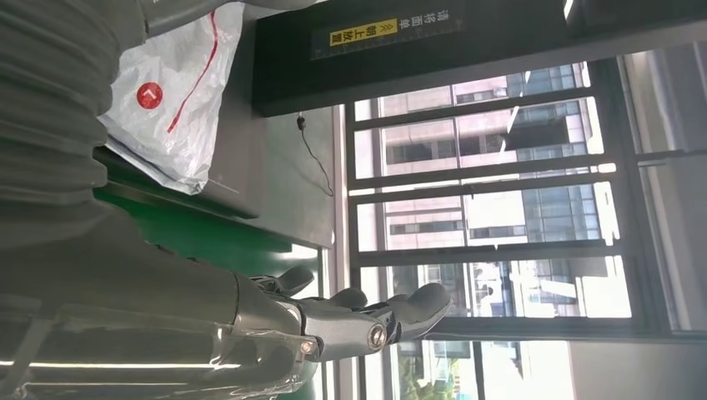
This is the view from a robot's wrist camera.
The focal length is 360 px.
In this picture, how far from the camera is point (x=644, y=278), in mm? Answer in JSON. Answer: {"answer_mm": 2296}
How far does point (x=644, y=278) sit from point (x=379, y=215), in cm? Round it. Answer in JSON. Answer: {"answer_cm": 189}
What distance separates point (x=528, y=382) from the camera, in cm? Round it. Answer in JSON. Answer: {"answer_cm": 246}
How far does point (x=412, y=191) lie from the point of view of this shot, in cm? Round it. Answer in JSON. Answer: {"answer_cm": 304}
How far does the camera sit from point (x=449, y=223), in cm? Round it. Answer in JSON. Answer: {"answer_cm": 287}
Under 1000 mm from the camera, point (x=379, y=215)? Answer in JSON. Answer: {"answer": false}
